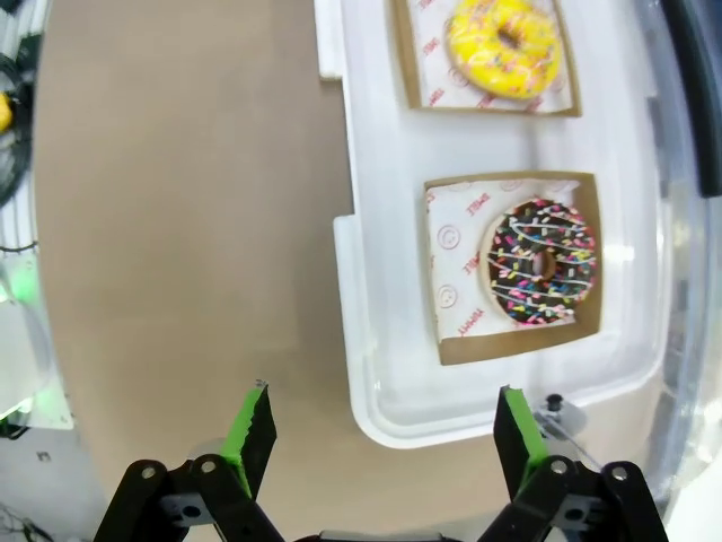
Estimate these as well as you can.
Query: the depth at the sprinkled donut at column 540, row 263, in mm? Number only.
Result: 280
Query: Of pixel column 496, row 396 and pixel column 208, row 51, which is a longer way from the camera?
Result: pixel column 496, row 396
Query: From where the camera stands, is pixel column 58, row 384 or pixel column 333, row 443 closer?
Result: pixel column 333, row 443
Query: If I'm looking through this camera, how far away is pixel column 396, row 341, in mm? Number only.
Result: 303
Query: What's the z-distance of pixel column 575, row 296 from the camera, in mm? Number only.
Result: 281
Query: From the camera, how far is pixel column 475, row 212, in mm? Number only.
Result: 299
